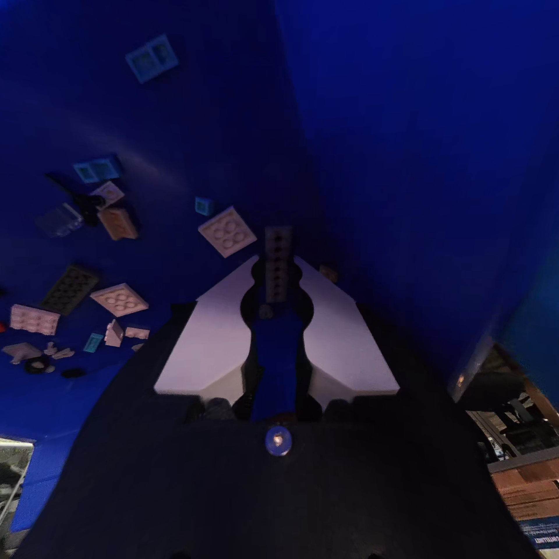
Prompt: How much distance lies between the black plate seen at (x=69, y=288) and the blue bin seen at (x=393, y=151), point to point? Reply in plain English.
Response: I get 7.3in.

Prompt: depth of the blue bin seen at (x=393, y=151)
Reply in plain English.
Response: Roughly 2.0in from the viewpoint.

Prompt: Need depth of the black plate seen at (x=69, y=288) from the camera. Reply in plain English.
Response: Depth: 5.8in.

